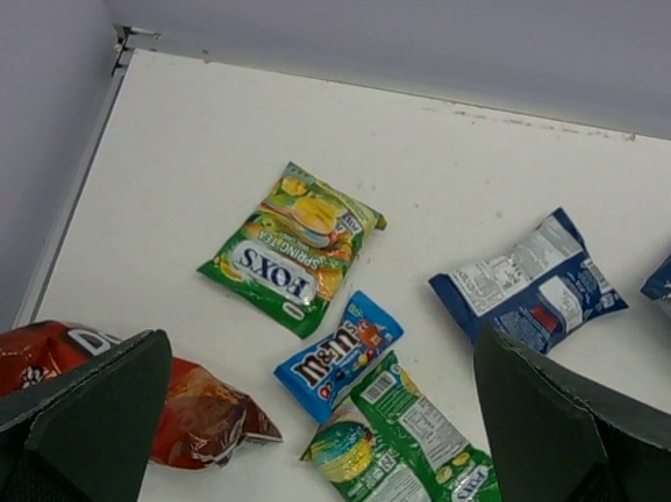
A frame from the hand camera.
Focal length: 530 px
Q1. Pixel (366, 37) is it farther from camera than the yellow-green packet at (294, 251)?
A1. Yes

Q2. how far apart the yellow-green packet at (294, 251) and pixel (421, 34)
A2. Around 32.1 cm

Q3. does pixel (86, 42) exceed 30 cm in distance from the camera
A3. Yes

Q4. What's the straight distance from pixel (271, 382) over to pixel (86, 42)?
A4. Around 45.6 cm

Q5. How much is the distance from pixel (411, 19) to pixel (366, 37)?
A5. Around 6.0 cm

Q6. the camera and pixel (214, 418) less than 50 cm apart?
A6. Yes

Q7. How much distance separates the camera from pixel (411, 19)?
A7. Around 64.0 cm

